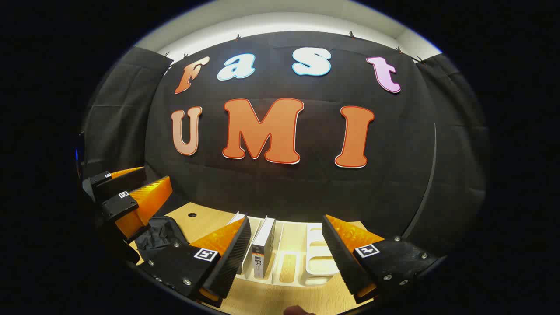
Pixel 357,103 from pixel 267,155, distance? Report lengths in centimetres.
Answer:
46.6 centimeters
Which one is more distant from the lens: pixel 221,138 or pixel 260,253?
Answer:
Pixel 221,138
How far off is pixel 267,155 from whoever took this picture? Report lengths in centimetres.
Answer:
58.8 centimeters
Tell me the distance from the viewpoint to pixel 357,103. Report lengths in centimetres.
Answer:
48.1 centimeters
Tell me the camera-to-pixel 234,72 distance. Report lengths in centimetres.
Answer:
53.1 centimeters
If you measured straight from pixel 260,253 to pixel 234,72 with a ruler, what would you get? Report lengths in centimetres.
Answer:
80.2 centimeters
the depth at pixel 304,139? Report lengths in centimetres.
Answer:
54.8 centimeters
